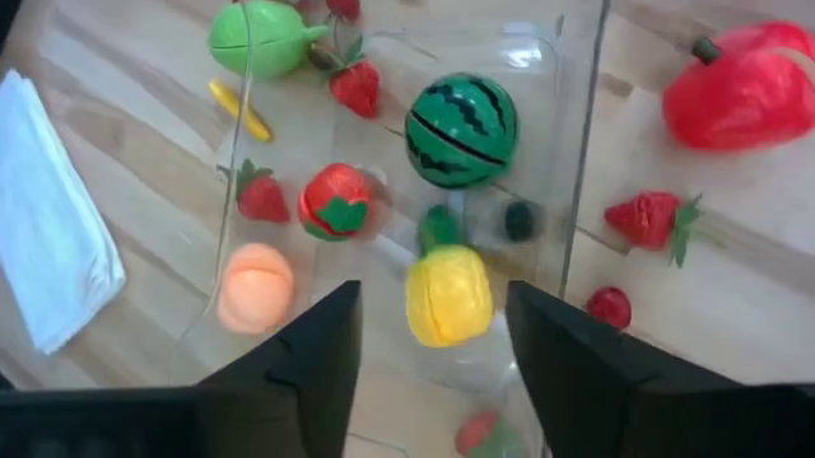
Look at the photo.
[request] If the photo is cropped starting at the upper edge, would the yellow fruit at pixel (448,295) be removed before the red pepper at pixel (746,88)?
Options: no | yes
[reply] no
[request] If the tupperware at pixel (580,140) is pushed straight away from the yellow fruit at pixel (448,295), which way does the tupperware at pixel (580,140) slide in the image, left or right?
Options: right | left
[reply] right
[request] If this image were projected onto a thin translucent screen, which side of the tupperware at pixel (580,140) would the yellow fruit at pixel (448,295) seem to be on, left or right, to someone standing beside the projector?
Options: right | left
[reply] left
